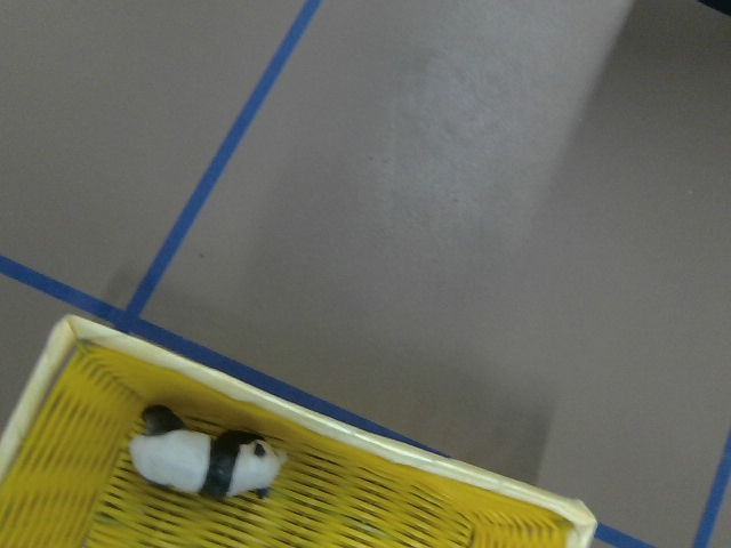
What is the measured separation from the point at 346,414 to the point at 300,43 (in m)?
0.258

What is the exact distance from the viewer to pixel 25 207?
33.5 cm

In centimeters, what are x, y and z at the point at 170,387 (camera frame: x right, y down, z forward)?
(-10.5, 6.2, 28.4)

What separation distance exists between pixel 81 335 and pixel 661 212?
0.381 meters

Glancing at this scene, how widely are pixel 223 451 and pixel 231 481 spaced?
0.052ft

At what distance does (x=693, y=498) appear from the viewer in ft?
1.153

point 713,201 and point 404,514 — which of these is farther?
point 713,201

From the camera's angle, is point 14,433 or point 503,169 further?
point 503,169

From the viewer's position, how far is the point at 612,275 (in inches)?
14.58

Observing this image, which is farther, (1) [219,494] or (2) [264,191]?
(2) [264,191]

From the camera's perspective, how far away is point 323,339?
34.2cm

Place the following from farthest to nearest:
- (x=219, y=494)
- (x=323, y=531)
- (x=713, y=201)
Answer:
(x=713, y=201) → (x=323, y=531) → (x=219, y=494)

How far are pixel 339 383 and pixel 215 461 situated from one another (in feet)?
0.301

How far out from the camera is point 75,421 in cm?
27.1

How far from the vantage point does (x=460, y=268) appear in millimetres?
360

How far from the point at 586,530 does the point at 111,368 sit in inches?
10.14

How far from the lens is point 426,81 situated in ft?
1.243

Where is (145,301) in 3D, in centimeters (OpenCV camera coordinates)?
(-14.0, 1.9, 33.4)

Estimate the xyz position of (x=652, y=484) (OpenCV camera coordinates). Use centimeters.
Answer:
(19.1, 14.2, 35.0)

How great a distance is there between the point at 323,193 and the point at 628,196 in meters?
0.220

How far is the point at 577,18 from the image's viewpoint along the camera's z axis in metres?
0.401

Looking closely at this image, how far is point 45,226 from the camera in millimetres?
335

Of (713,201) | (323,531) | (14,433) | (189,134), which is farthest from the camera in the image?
(713,201)
